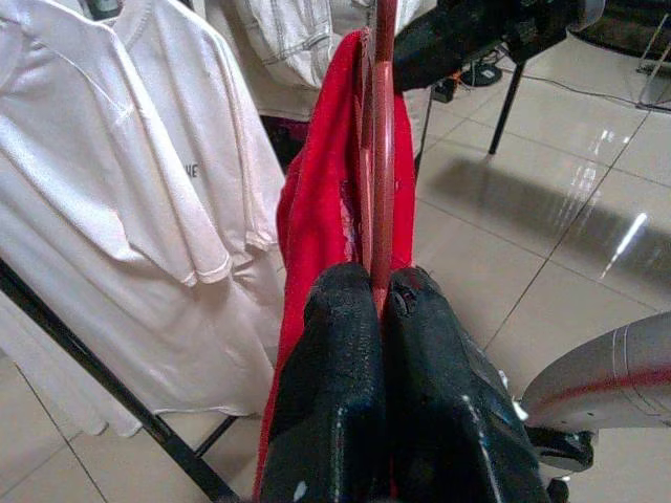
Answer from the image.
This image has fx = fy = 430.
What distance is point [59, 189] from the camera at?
43.4 centimetres

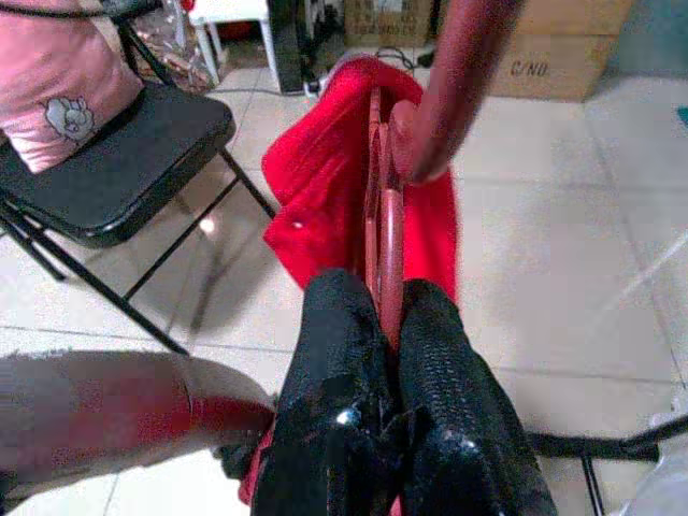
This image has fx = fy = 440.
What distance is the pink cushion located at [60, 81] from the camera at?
73.0 centimetres

